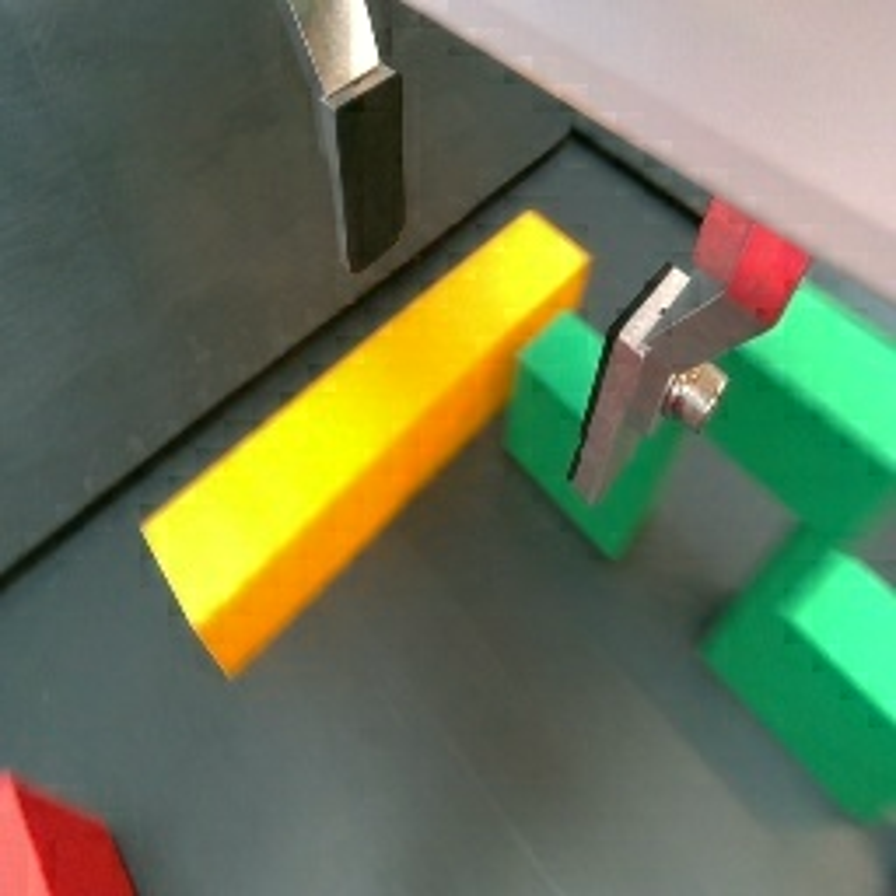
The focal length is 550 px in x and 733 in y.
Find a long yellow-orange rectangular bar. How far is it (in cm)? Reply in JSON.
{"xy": [246, 547], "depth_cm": 18.1}
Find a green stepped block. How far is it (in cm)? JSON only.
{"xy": [806, 407], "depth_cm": 13.2}
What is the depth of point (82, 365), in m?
0.22
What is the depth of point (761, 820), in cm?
18.0
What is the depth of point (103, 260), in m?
0.22
